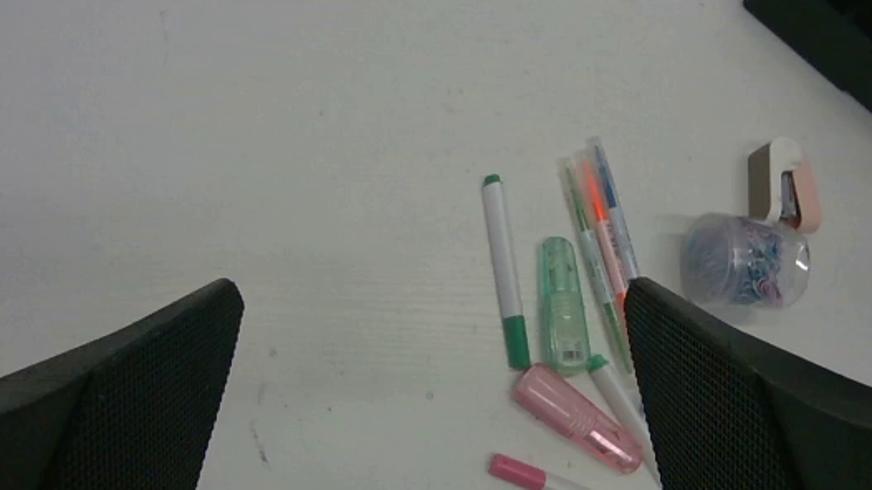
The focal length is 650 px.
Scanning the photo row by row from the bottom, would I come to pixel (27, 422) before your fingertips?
yes

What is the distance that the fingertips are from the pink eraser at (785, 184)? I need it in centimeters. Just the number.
37.5

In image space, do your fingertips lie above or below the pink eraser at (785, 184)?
below

